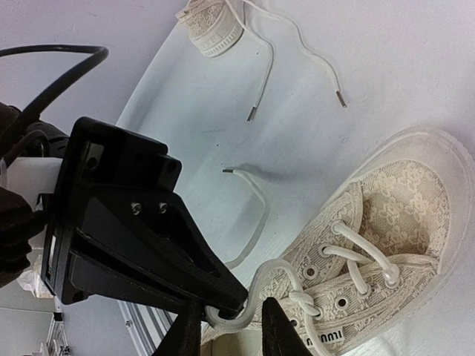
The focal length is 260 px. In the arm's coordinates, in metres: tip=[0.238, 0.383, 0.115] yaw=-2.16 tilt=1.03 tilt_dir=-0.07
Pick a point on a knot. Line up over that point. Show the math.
Knot: pixel (302, 298)
Going straight down, the gripper lands at: (243, 305)
Offset right in the picture ~ 0.004 m
Offset up in the picture ~ -0.002 m
Picture right, in the arm's axes = (cos(yaw), sin(yaw)) = (cos(-2.16), sin(-2.16)) = (-0.556, -0.831)
Picture up, in the arm's axes = (-sin(yaw), cos(yaw)) = (0.831, -0.556)
Move = offset right * picture right + offset up * picture up = 0.004 * (-0.556, -0.831) + (-0.002) * (0.831, -0.556) = (-0.004, -0.002) m
New position = tip + move = (0.238, 0.383) + (-0.004, -0.002) = (0.234, 0.381) m
Distance to move = sqrt((-0.004)**2 + (-0.002)**2) = 0.004 m
Lined up before moving (within 0.02 m)? 0.004 < 0.02, so yes
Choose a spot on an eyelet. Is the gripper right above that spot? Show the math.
Eyelet: pixel (310, 271)
Going straight down, the gripper lands at: (243, 305)
Offset right in the picture ~ 0.006 m
Offset up in the picture ~ 0.013 m
Picture right, in the arm's axes = (cos(yaw), sin(yaw)) = (cos(-2.16), sin(-2.16)) = (-0.556, -0.831)
Picture up, in the arm's axes = (-sin(yaw), cos(yaw)) = (0.831, -0.556)
Move = offset right * picture right + offset up * picture up = 0.006 * (-0.556, -0.831) + 0.013 * (0.831, -0.556) = (0.007, -0.012) m
New position = tip + move = (0.238, 0.383) + (0.007, -0.012) = (0.245, 0.371) m
Distance to move = sqrt(0.007**2 + (-0.012)**2) = 0.014 m
Lined up (within 0.02 m)? 0.014 < 0.02, so yes
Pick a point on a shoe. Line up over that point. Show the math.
Shoe: pixel (399, 219)
Going straight down, the gripper lands at: (243, 305)
Offset right in the picture ~ 0.060 m
Offset up in the picture ~ 0.038 m
Picture right, in the arm's axes = (cos(yaw), sin(yaw)) = (cos(-2.16), sin(-2.16)) = (-0.556, -0.831)
Picture up, in the arm's axes = (-sin(yaw), cos(yaw)) = (0.831, -0.556)
Move = offset right * picture right + offset up * picture up = 0.060 * (-0.556, -0.831) + 0.038 * (0.831, -0.556) = (-0.002, -0.071) m
New position = tip + move = (0.238, 0.383) + (-0.002, -0.071) = (0.236, 0.312) m
Distance to move = sqrt((-0.002)**2 + (-0.071)**2) = 0.071 m
Lined up before moving (within 0.02 m)? 0.071 >= 0.02, so no
